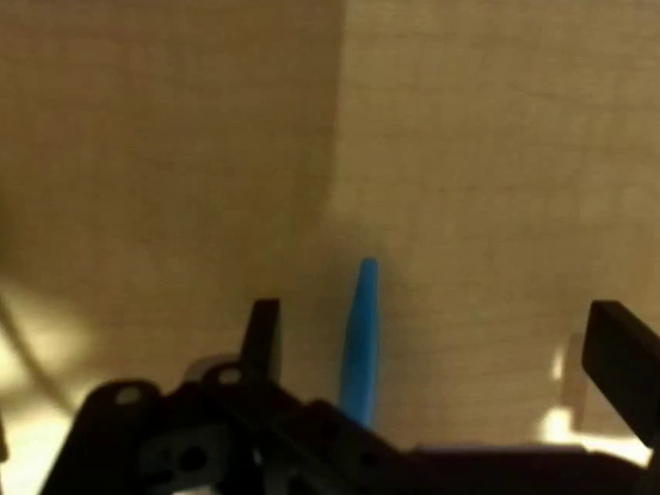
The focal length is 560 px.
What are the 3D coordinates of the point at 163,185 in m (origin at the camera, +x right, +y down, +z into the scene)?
(-0.047, -0.018, 0.160)

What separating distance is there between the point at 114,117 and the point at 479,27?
3.98 inches

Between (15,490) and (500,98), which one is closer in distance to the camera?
(500,98)

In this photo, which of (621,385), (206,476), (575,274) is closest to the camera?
(206,476)

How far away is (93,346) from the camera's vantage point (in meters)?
0.17

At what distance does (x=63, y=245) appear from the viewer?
0.16m

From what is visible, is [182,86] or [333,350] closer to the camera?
[182,86]

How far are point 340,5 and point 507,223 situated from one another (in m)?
0.08

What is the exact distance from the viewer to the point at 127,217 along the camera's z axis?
0.532 feet

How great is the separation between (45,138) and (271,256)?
70mm

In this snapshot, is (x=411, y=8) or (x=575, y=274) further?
(x=575, y=274)

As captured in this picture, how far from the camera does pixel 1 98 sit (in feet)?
0.50

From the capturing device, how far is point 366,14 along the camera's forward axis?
0.15m

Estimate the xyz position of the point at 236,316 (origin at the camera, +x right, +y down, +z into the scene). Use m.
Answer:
(-0.028, 0.021, 0.171)

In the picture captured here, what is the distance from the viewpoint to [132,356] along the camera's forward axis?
174 millimetres

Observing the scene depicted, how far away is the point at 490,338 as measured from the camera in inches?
6.85

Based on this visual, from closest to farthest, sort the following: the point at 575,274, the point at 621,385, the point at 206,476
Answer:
the point at 206,476 → the point at 621,385 → the point at 575,274

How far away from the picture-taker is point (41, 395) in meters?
0.18

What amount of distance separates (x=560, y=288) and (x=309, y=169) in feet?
0.27

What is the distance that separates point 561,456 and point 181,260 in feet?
0.37

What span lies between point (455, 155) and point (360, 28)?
0.141ft

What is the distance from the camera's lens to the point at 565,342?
0.573ft

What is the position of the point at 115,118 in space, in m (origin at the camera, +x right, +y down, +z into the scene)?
(-0.059, -0.035, 0.155)
